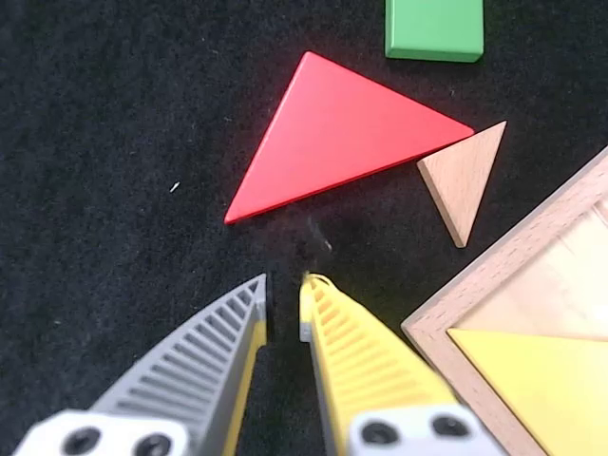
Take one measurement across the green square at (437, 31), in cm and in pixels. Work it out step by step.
Actual span: about 3.6 cm
Endpoints: (385, 31), (484, 31)
Span in pixels = 484 - 385 = 99 px
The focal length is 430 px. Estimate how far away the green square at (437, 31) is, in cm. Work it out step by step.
Distance = focal length * actual span / span in pixels = 430 * 3.6 / 99 = 15.6 cm
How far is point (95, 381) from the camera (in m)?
0.146
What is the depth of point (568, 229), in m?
0.159
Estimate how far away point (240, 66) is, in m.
0.159
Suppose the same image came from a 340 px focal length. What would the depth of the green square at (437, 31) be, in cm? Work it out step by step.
Distance = focal length * actual span / span in pixels = 340 * 3.6 / 99 = 12.4 cm
